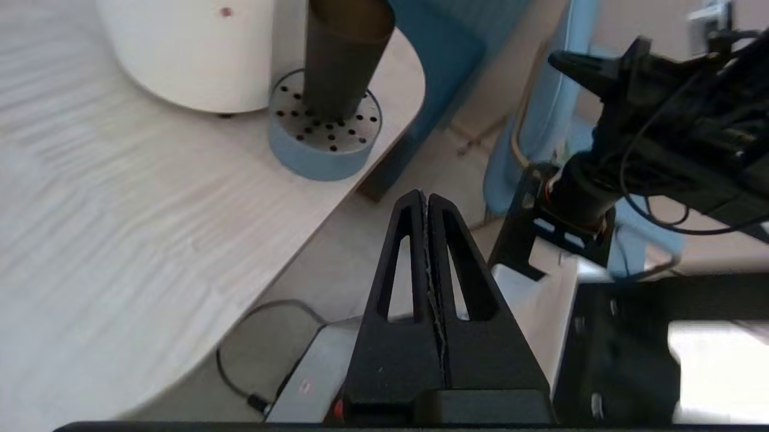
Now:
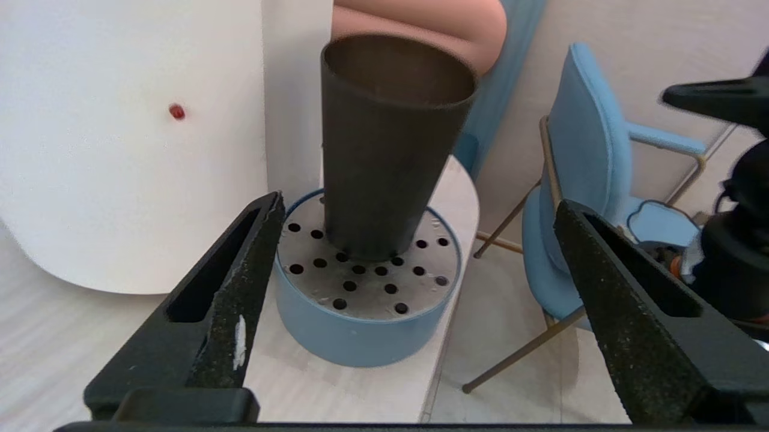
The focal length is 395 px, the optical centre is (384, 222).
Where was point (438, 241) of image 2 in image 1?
[370, 118]
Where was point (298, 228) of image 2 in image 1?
[286, 89]
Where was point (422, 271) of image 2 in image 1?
[353, 132]
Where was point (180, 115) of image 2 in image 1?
[228, 14]
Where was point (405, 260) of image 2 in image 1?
[346, 124]
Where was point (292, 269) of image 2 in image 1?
[278, 112]
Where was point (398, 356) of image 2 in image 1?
[330, 177]
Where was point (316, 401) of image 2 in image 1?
[279, 188]
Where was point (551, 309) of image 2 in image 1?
[491, 206]
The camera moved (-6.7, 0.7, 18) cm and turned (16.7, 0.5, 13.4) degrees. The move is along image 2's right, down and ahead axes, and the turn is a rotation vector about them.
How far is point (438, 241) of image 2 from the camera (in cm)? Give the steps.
Same point in image 1: (370, 118)
Lens distortion: small
With the camera's turn undone = (370, 118) rotated by (-16.7, -0.5, -13.4) degrees = (357, 241)
Disparity in x = 357 − 438 = -81 px
Pixels from centre = 357 − 384 = -27 px
Depth = (focal length × move right − pixels from centre × move ahead) / disparity = (395 × (-6.7) − (-27) × 18) / (-81) = (-2646.5 − (-486)) / (-81) = -2160.5 / (-81) = 26.7 cm
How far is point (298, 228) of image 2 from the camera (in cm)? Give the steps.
Same point in image 1: (286, 89)
Lens distortion: small
With the camera's turn undone = (286, 89) rotated by (-16.7, -0.5, -13.4) degrees = (273, 233)
Disparity in x = 273 − 298 = -25 px
Pixels from centre = 273 − 384 = -111 px
Depth = (focal length × move right − pixels from centre × move ahead) / disparity = (395 × (-6.7) − (-111) × 18) / (-25) = (-2646.5 − (-1998)) / (-25) = -648.5 / (-25) = 25.9 cm
